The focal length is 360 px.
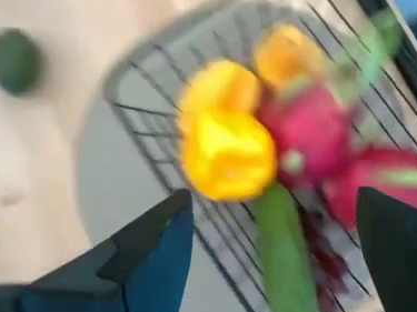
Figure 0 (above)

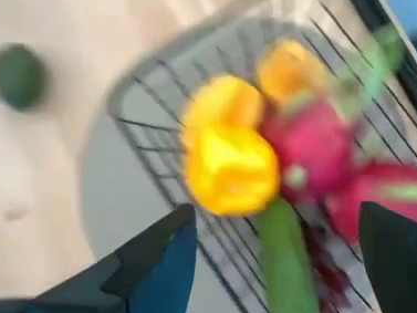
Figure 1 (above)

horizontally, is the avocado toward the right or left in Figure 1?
left

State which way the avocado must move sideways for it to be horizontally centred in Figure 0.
right

